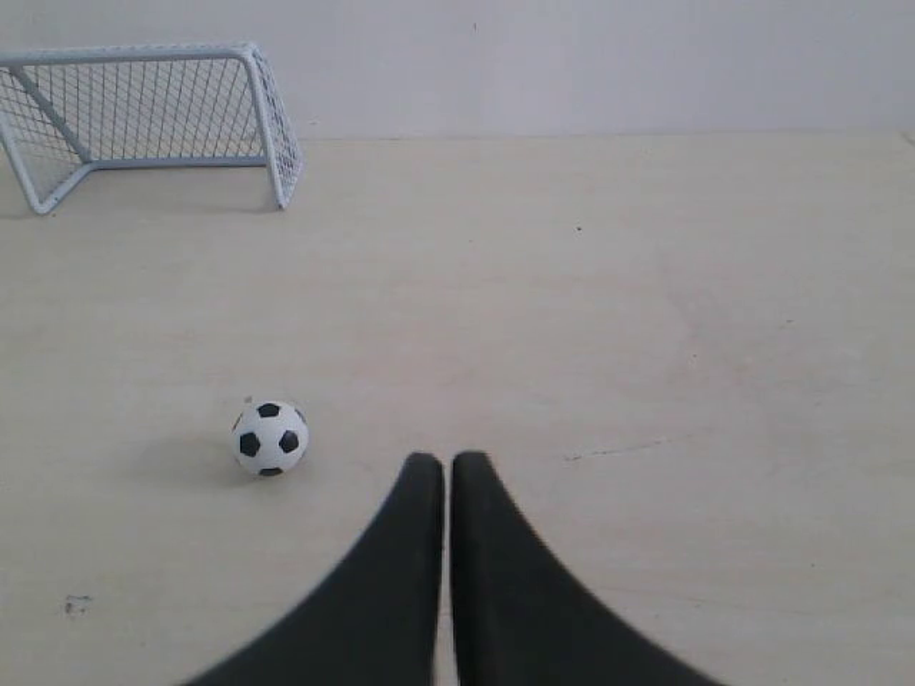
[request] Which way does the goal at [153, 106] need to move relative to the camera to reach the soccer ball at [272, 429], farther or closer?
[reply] Closer
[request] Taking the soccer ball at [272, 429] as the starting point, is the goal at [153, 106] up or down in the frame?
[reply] Up
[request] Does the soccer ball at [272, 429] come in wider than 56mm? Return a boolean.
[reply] False
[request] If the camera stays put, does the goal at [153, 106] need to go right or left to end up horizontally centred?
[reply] Right
